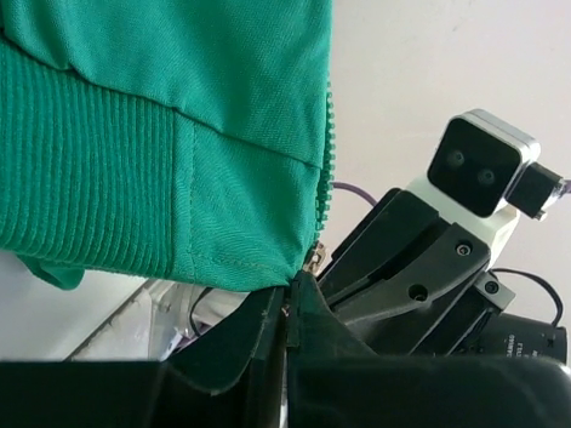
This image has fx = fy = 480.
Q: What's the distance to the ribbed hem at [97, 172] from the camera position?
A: ~12.0 centimetres
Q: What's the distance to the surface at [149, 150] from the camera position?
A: ~12.7 centimetres
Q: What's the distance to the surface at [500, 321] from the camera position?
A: ~27.0 centimetres
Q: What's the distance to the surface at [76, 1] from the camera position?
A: ~11.8 centimetres
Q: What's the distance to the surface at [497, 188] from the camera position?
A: ~22.9 centimetres
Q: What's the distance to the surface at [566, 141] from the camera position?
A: ~61.2 centimetres
